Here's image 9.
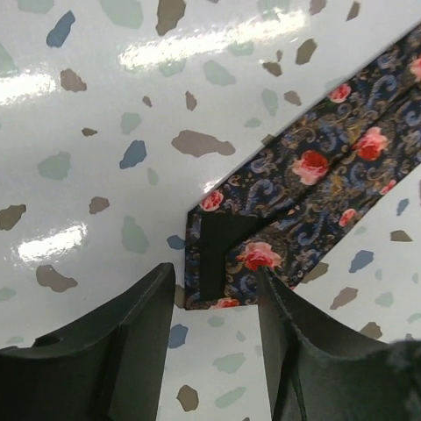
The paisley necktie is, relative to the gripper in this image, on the right.
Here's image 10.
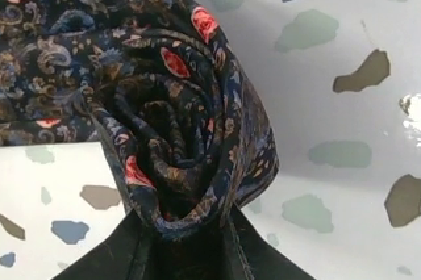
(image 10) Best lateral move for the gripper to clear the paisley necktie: right.
